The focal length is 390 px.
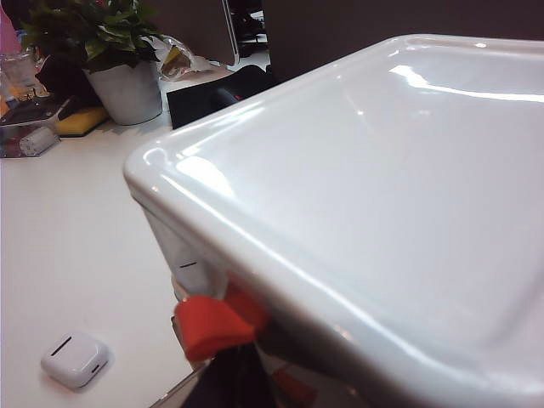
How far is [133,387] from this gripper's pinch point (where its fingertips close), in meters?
0.300

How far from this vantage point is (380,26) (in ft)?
2.045

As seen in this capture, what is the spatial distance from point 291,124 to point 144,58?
79.2 cm

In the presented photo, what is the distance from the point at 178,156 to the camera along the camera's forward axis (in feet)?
0.418

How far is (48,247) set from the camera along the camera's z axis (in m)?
0.544

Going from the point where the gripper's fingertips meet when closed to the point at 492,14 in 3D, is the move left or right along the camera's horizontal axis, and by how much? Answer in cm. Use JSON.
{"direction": "right", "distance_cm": 27.0}

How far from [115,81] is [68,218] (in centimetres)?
37.7

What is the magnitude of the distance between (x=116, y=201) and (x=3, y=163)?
1.323ft

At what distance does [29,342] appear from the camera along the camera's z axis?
0.404 meters

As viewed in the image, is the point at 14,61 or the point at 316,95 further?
the point at 14,61

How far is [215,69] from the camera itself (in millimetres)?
1215

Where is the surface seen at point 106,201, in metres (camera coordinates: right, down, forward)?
(-0.275, -0.001, 0.626)

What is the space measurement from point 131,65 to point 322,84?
0.767 meters

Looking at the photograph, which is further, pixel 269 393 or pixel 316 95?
pixel 316 95

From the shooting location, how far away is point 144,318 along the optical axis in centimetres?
40.8

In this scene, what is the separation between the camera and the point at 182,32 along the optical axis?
1.306 metres

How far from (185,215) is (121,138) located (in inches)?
32.55

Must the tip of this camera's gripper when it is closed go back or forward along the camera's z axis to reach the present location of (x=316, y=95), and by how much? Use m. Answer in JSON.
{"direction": "forward", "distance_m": 0.061}

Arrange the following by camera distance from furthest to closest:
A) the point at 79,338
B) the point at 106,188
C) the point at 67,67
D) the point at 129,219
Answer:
1. the point at 67,67
2. the point at 106,188
3. the point at 129,219
4. the point at 79,338

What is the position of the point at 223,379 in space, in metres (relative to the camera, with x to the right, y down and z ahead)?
(-0.011, 0.038, 0.083)

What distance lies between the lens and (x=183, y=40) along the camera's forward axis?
4.332 ft

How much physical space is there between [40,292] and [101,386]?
0.183 meters

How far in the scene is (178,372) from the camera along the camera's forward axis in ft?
1.139

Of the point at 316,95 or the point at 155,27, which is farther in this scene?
the point at 155,27

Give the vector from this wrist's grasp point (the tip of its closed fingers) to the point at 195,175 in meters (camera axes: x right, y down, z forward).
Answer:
(-0.016, -0.045, 0.022)

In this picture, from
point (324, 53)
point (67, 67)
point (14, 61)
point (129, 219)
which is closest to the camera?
point (129, 219)

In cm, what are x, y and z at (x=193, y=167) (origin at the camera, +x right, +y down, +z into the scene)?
(-2.6, -1.1, 12.2)
